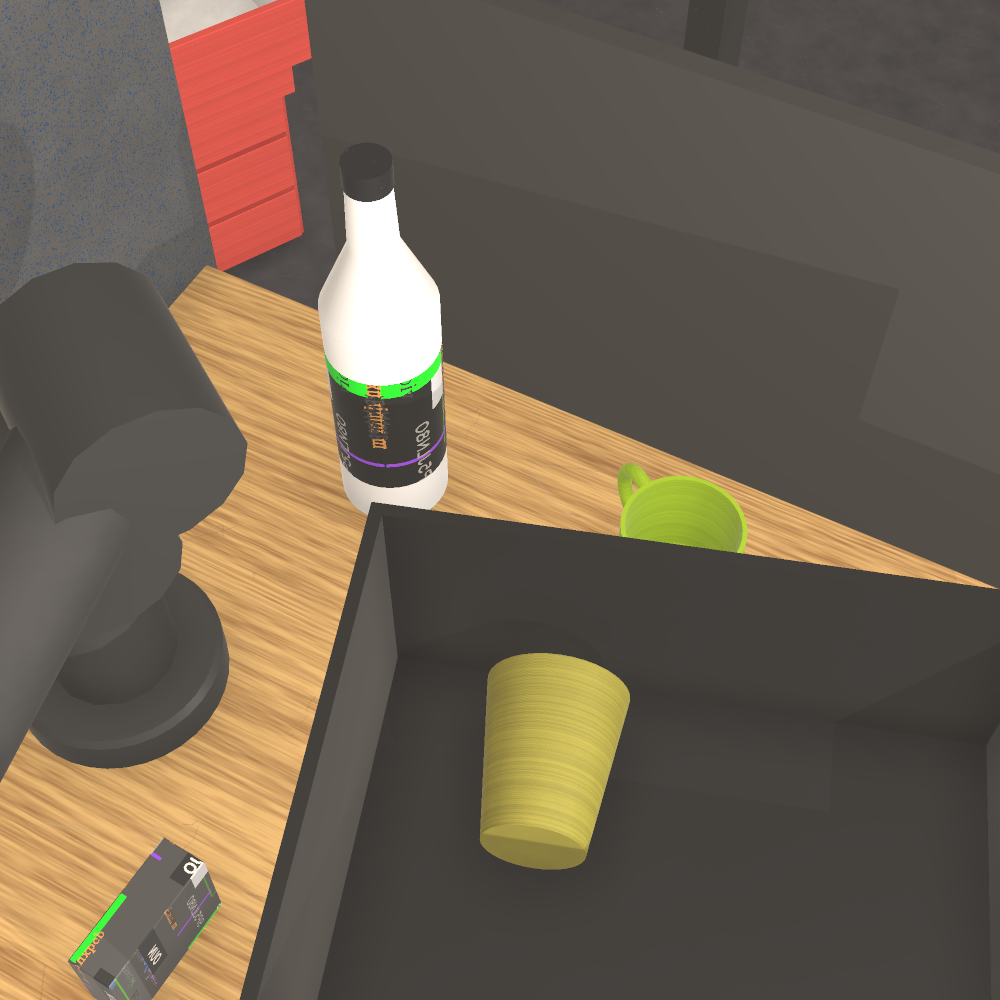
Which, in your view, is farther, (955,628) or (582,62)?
(582,62)

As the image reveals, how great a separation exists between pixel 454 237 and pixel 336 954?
2.274ft

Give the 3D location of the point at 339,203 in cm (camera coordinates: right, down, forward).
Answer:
(-14.9, -27.6, 140.1)

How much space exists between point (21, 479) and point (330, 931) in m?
0.324

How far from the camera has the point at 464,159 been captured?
1.275m

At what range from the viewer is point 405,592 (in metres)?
0.929

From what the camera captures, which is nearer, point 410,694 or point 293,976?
point 293,976

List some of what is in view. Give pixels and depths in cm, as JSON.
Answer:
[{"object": "cup", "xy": [547, 757], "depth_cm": 86.9}, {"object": "bottle", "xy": [383, 348], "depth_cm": 91.5}]

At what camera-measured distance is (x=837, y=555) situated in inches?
41.32

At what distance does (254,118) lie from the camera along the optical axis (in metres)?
2.087

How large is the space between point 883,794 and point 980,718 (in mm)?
76

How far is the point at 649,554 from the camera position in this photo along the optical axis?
0.850m

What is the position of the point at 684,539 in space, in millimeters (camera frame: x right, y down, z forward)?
(128, 27, 1045)

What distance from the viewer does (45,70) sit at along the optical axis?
93.8 cm

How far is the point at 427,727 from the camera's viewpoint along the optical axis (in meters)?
0.970

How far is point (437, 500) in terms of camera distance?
1073mm

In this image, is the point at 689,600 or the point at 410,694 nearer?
the point at 689,600

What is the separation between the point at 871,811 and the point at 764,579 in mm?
190
